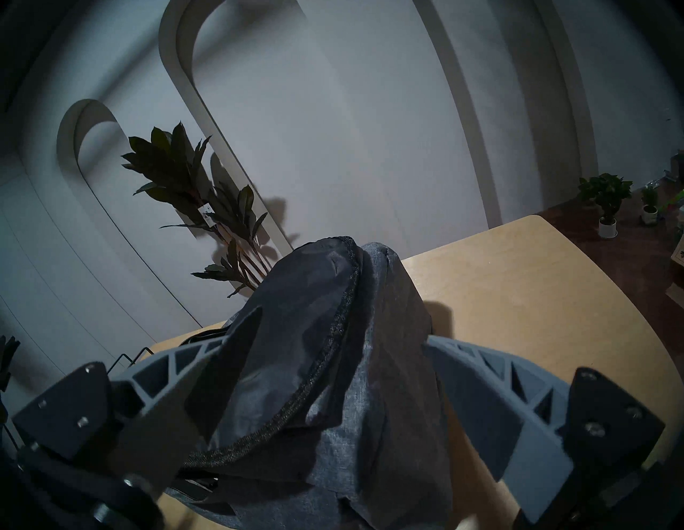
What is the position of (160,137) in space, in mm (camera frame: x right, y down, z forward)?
(-867, -616, 1134)

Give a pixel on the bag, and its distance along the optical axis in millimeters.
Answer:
(388, 369), 187 millimeters

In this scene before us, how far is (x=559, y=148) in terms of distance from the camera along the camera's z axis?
1408mm

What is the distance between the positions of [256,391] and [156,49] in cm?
186.7

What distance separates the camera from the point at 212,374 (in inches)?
3.29

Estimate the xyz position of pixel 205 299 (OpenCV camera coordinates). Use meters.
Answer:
(-1.183, 0.316, 2.247)

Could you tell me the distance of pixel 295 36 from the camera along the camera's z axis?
4.120 feet

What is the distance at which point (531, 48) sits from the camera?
113.9 centimetres

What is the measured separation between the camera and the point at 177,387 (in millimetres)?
68

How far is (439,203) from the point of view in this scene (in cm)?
150.6

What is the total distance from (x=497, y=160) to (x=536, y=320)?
1.588 m

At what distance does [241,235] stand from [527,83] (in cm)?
194.2

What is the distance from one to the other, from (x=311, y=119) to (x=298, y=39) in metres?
0.441

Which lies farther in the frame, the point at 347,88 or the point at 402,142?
the point at 402,142

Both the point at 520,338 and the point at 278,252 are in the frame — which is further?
the point at 278,252

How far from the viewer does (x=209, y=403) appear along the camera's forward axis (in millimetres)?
81

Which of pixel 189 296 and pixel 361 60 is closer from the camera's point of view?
pixel 361 60

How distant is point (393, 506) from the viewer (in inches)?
5.41
